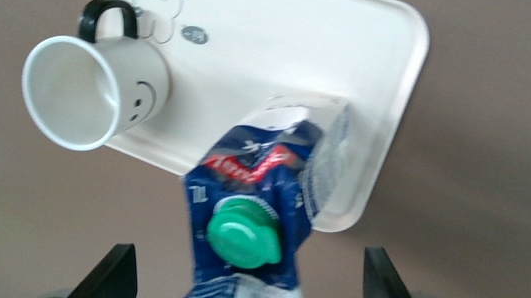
> To pan the camera from the milk toward the cup, which way should it not turn, left or right?
A. left
B. right
B. right
> Scanning this photo from bottom to top, which of the milk or the cup do you reach last?
A. the cup
B. the milk
A. the cup
> Holding the gripper still, which way must the cup be shifted, right or left as the camera sees it, to end up at the gripper?
A. left
B. right
B. right
